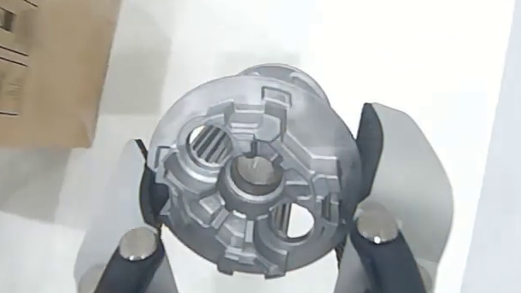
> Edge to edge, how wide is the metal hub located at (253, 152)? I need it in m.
0.054
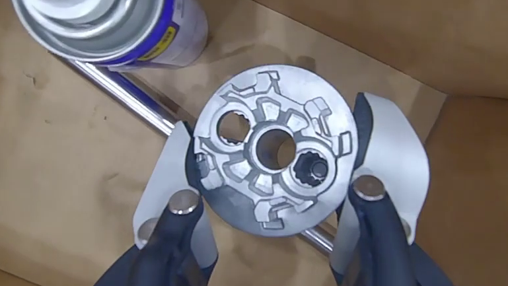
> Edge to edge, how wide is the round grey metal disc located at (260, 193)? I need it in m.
0.054
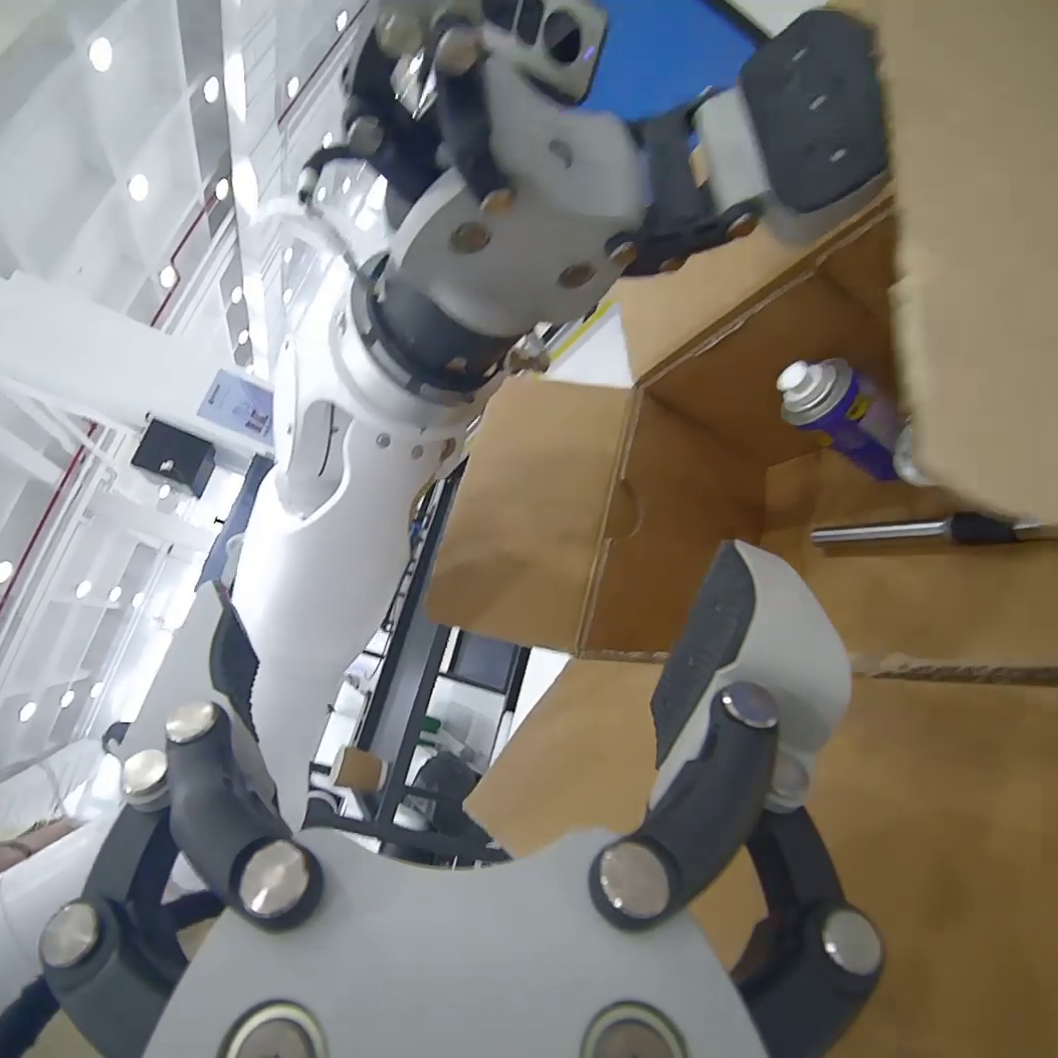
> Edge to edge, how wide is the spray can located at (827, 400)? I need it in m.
0.044
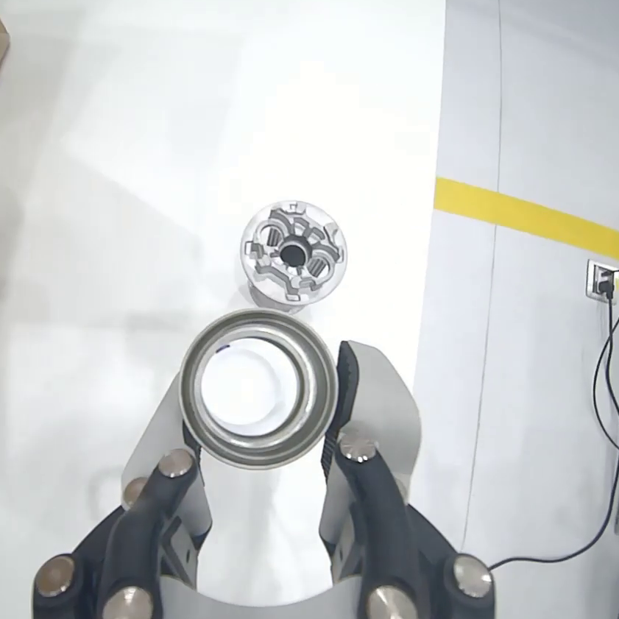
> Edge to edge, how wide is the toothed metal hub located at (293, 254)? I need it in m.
0.057
